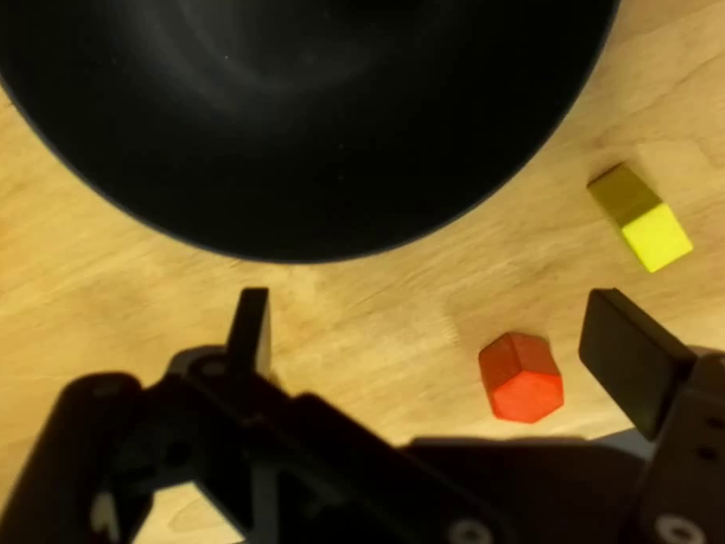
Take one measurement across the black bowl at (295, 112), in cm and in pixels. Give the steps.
Actual size: about 15.2 cm
Opposite edges: (26, 117), (561, 117)
Apparent size = 561 - 26 = 535 px
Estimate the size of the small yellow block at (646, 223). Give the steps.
Actual size: about 4.4 cm
Opposite edges: (609, 171), (673, 260)
Apparent size = sqrt((673 - 609)^2 + (260 - 171)^2) = 110 px
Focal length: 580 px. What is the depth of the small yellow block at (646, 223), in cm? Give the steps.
Depth = focal length * actual size / apparent size = 580 * 4.4 / 110 = 23.2 cm
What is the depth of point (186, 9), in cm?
20.8
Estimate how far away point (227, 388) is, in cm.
10.7
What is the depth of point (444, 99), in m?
0.207
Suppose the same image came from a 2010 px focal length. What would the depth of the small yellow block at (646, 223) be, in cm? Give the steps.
Depth = focal length * actual size / apparent size = 2010 * 4.4 / 110 = 80.4 cm
